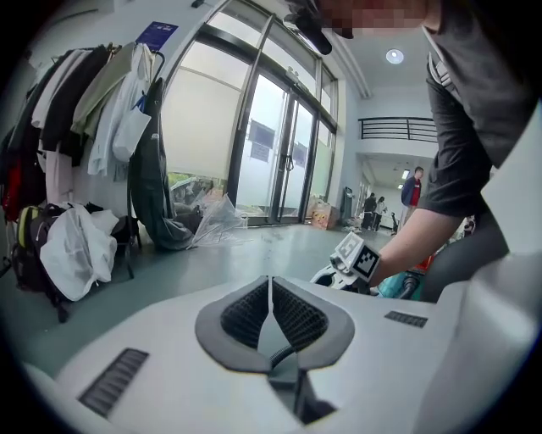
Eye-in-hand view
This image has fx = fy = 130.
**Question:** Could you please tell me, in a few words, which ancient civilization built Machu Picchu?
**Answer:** The Inca civilization

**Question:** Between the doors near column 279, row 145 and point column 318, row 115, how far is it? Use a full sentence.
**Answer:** A straight line from point column 318, row 115 to the doors near column 279, row 145 would be 4.7 ft long.

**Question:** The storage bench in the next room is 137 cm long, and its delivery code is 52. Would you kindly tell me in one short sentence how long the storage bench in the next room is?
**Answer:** The storage bench is 137 cm long.

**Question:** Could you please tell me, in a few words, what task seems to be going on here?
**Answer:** Possibly setting up or handling robotic gripper equipment

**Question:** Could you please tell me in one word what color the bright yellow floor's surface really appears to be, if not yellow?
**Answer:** Green

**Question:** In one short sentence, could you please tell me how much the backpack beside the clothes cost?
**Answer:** I'm afraid the photo can't tell me the backpack's price.

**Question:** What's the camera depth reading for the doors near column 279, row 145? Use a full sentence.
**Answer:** In this image, the depth of the doors near column 279, row 145 is roughly 6.2 ft.

